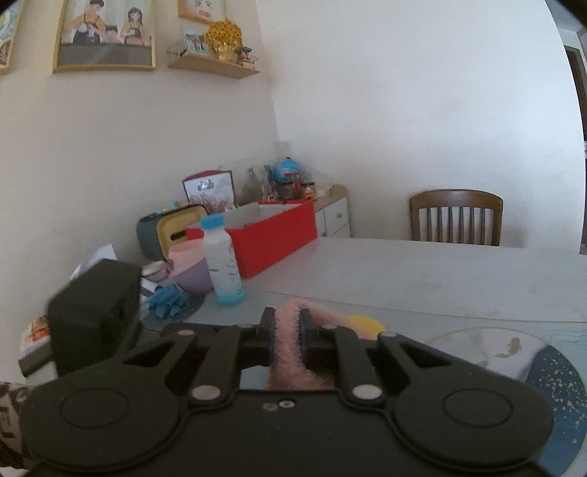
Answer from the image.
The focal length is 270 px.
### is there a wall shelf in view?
Yes, there's a small shelf mounted on the left wall.

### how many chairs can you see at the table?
There is one chair visible.

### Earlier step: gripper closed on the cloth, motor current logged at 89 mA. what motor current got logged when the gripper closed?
The logged motor current was 89 mA.

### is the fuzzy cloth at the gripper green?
No, the fuzzy cloth at the gripper is pink.

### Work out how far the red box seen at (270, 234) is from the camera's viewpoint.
0.596 m.

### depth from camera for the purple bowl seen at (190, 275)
0.482 m.

